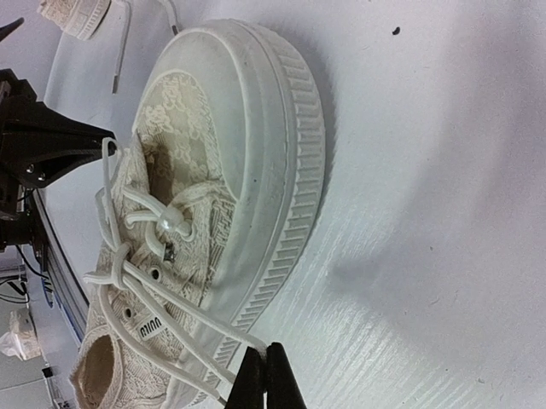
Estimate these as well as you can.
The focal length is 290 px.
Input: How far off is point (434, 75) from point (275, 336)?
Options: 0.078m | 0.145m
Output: 0.145m
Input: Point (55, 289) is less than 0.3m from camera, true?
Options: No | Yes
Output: No
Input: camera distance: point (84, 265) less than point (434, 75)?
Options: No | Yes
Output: No
